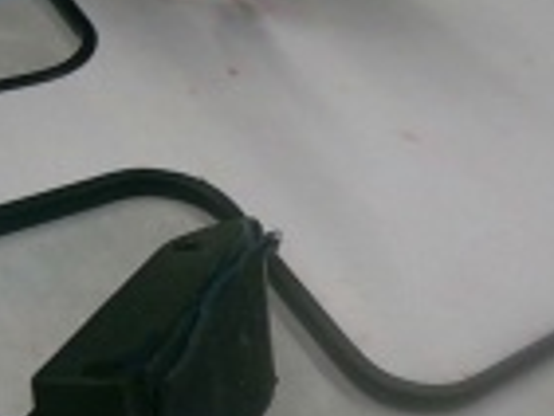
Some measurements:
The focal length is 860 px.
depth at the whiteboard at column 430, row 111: 9.0 inches.
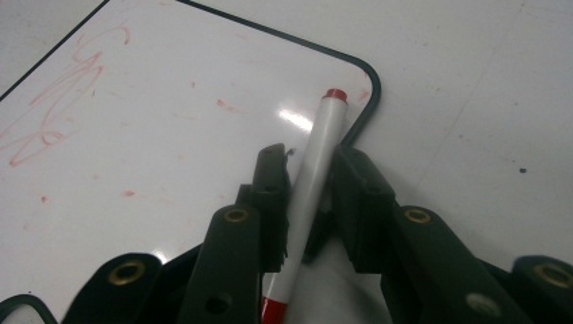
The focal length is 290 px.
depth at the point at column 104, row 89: 6.4 inches.
